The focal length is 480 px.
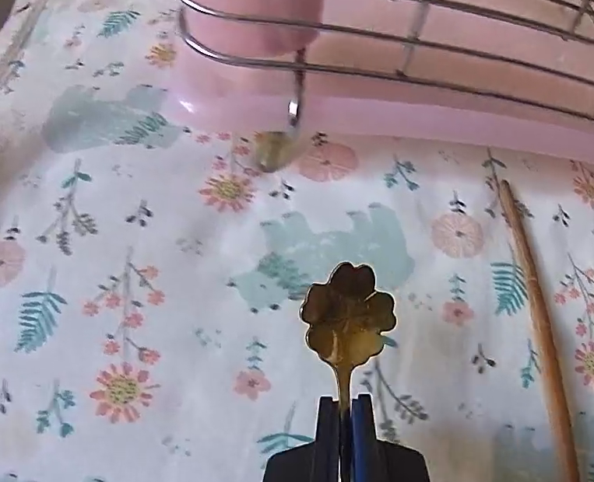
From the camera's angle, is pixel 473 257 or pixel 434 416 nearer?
pixel 434 416

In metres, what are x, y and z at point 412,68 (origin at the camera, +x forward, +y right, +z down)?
(0.178, 0.044, -0.069)

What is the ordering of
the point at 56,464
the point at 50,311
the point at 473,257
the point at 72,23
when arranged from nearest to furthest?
the point at 56,464 < the point at 50,311 < the point at 473,257 < the point at 72,23

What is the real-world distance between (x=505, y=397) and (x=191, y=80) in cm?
16.6

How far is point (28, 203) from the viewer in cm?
17.8

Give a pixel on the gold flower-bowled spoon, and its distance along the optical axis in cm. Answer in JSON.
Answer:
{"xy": [351, 312], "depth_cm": 12.9}

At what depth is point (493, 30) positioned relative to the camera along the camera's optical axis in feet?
0.67

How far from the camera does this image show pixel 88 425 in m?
0.14

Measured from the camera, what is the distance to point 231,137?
206 millimetres

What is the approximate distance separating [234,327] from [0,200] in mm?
118

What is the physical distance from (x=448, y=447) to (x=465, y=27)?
0.18m

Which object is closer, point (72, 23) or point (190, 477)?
point (190, 477)

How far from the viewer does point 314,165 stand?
199 millimetres

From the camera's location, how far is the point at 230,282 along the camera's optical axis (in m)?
0.17

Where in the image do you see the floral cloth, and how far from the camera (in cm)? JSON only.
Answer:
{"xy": [100, 324], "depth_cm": 15.5}

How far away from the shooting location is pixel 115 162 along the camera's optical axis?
190 millimetres

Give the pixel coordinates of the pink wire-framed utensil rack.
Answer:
(507,21)

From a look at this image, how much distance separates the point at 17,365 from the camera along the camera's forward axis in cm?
14.6

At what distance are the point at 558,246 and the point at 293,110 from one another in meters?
0.12

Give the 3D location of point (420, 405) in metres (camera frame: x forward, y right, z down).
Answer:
(0.150, 0.041, 0.055)
